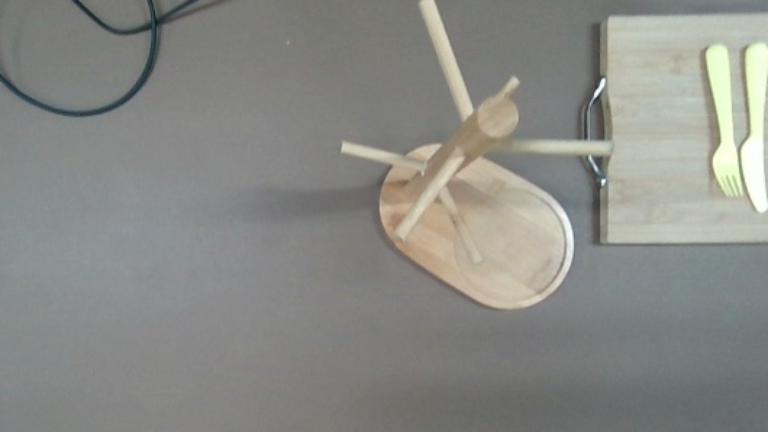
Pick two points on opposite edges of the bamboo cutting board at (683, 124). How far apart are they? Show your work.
Actual span: about 23.6 cm
Edge pixels: (683, 16), (683, 242)
Span in the image = 242 - 16 = 226 px
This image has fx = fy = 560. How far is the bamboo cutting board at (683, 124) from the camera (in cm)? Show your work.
Depth = focal length * actual span / span in the image = 560 * 23.6 / 226 = 58.5 cm
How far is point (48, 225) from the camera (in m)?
0.619
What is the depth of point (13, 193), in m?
0.619
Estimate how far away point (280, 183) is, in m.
0.613
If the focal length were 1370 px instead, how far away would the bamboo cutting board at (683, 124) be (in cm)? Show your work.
Depth = focal length * actual span / span in the image = 1370 * 23.6 / 226 = 143.1 cm
